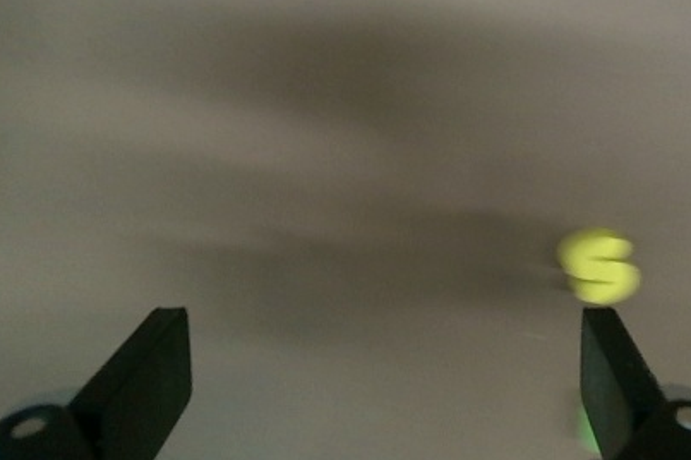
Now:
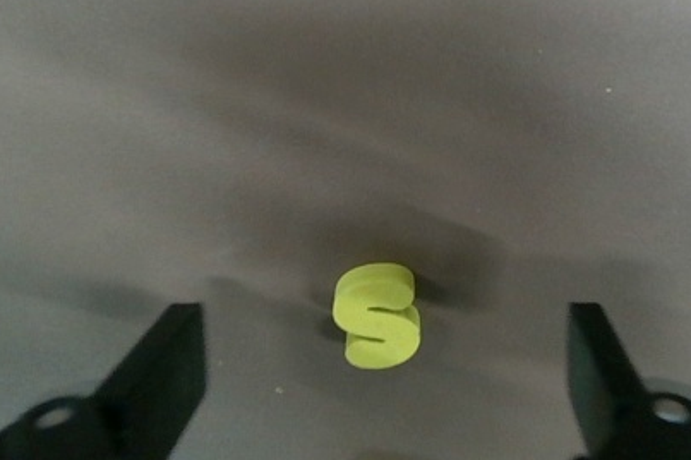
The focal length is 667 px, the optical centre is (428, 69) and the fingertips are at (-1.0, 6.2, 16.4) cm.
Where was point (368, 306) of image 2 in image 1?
[593, 258]
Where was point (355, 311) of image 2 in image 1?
[582, 262]
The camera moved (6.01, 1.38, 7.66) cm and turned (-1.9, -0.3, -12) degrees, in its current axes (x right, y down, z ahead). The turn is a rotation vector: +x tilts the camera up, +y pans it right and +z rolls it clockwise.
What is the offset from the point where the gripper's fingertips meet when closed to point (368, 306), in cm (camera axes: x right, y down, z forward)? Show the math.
Same point in image 1: (593, 258)
Lens distortion: small
With the camera's turn undone = (593, 258) rotated by (1.9, 0.3, 12) degrees = (555, 265)
Disparity in x = 555 - 368 = 187 px
Pixels from centre = 555 - 428 = 127 px
Depth = (focal length × move right - pixels from centre × move ahead) / disparity = (667 × 6.01 - 127 × 7.66) / 187 = (4008.67 - 972.82) / 187 = 3035.85 / 187 = 16.2 cm
Right of the camera = (x - centre x) × depth / focal length = (368 - 428) × 16.2 / 667 = -1.5 cm
Down from the camera = (y - centre y) × depth / focal length = (306 - 69) × 16.2 / 667 = 5.8 cm
Offset = (right, down, depth) - fingertips = (-1.5, 5.8, 16.2) - (-1.0, 6.2, 16.4) = (-0.5, -0.4, -0.2) cm
Is that point where the fingertips would close? yes
